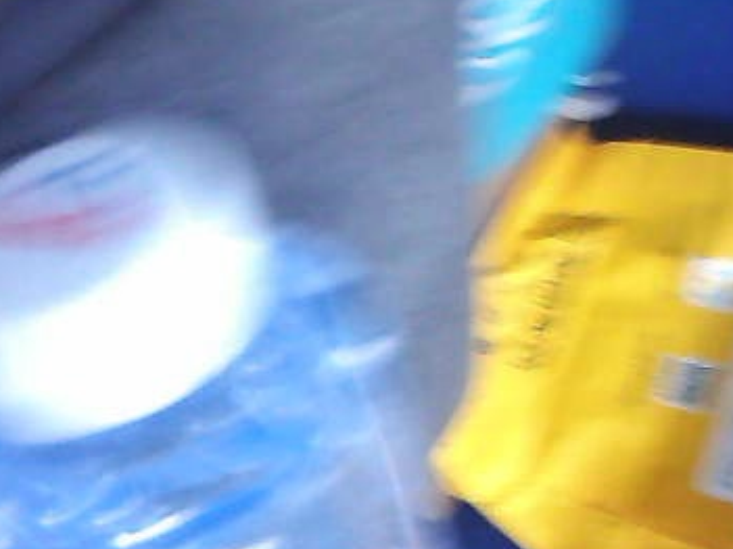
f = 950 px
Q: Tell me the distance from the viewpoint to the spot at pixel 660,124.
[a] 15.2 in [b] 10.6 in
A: a
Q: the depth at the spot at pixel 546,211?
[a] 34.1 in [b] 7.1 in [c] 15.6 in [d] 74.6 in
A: c
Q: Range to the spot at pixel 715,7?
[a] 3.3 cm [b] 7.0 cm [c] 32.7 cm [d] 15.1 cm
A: c
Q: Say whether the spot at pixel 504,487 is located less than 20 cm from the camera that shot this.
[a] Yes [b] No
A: b
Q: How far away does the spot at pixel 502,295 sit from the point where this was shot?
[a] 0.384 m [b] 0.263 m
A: a
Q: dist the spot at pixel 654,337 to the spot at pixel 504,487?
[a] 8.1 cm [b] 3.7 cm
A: a
